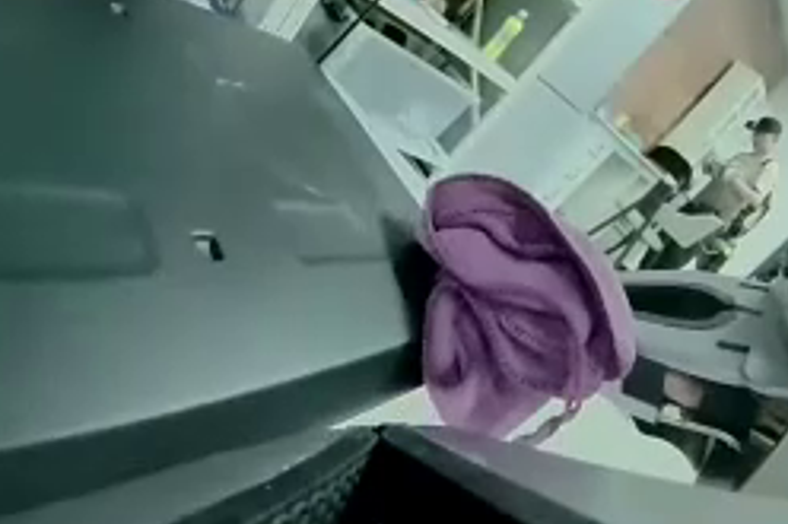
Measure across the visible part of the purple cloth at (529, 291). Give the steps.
Physical span ≈ 9.0 cm
Edges: (529, 195), (529, 414)
Span in the image = 414 − 195 = 219 px
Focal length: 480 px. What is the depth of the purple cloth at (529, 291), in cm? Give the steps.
Depth = focal length × physical span / span in the image = 480 × 9.0 / 219 = 19.7 cm
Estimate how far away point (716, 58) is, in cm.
328.7
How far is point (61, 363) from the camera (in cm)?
9.4
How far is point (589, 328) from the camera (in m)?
0.169
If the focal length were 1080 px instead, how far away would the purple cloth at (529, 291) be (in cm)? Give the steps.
Depth = focal length × physical span / span in the image = 1080 × 9.0 / 219 = 44.4 cm
